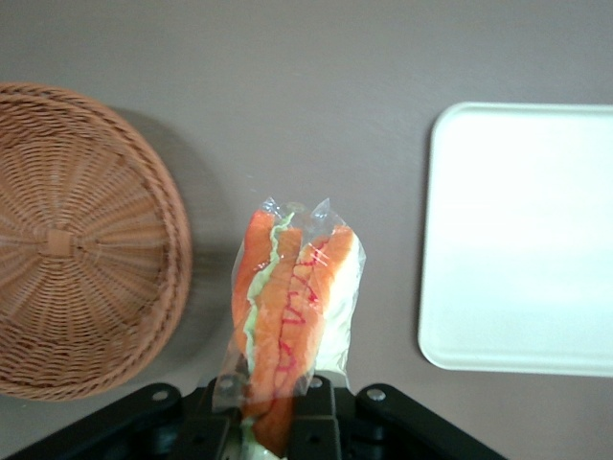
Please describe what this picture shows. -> The picture shows a gripper holding a plastic-wrapped sandwich-like item above a grey surface, with a round woven basket on the left and a pale rectangular tray on the right.
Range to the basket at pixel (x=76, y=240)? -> 37 cm
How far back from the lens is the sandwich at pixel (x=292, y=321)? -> 12 cm
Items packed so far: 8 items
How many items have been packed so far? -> 8 items.
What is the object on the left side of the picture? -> It is a round, woven wicker basket.
